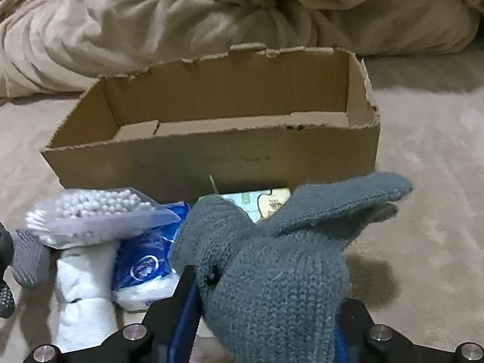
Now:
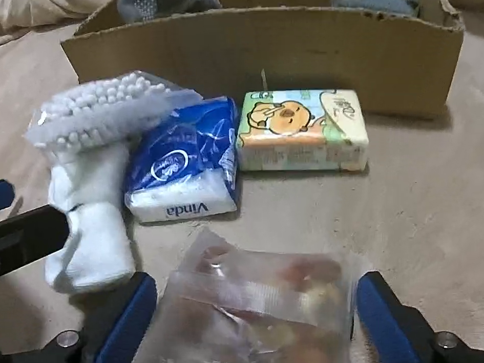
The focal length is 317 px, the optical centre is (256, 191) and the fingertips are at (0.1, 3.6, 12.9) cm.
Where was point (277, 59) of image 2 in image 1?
[220, 166]
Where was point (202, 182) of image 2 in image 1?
[169, 281]
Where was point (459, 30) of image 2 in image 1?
[375, 124]
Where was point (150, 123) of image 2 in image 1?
[135, 232]
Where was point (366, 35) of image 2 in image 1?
[290, 143]
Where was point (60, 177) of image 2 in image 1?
[64, 268]
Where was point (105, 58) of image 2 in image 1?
[79, 166]
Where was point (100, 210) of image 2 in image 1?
[96, 305]
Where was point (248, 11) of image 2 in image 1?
[190, 133]
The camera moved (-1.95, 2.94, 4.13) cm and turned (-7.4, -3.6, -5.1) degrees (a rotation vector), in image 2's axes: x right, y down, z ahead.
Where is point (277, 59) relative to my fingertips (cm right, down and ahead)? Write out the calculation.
In image 1: (220, 166)
Lens distortion: too large to triangulate
Estimated depth ≈ 16.2 cm
Right of the camera ≈ 1.2 cm
Down from the camera ≈ -7.2 cm
From the fingertips = (right, down, depth) - fingertips = (1.2, -7.2, 16.2) - (0.1, 3.6, 12.9) = (1.1, -10.8, 3.3) cm
Would the fingertips close on that exact spot? no
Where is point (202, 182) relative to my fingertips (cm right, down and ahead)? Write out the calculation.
In image 1: (169, 281)
Lens distortion: too large to triangulate
Estimated depth ≈ 14.5 cm
Right of the camera = (x - centre x) × depth / focal length = (202 - 256) × 14.5 / 317 = -2.5 cm
Down from the camera = (y - centre y) × depth / focal length = (182 - 191) × 14.5 / 317 = -0.4 cm
From the fingertips = (right, down, depth) - fingertips = (-2.5, -0.4, 14.5) - (0.1, 3.6, 12.9) = (-2.6, -4.0, 1.6) cm
Would the fingertips close on that exact spot? no
